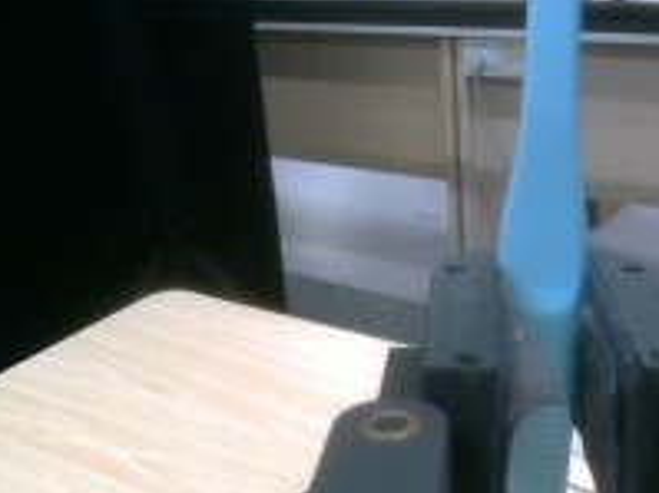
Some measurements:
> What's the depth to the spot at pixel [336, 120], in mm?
Approximately 1867 mm.
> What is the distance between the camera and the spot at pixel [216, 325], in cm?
Approximately 56.3 cm.
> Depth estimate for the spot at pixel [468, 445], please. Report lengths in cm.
Approximately 7.4 cm.
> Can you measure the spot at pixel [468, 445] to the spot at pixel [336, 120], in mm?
Approximately 1825 mm.
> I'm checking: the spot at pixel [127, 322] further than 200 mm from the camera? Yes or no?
Yes.
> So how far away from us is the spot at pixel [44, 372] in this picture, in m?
Approximately 0.532 m.
